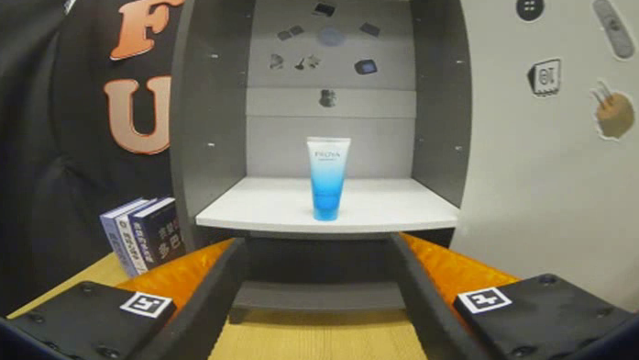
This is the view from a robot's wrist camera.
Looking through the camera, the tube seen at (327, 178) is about 394 millimeters away.
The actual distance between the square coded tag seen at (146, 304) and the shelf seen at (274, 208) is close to 391 millimeters.
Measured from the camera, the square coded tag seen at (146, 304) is 82 millimeters away.
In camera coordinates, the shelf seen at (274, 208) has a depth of 472 millimeters.
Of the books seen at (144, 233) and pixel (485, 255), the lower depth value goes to pixel (485, 255).
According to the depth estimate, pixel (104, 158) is 921 millimeters from the camera.
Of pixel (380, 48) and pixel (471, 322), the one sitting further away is pixel (380, 48).
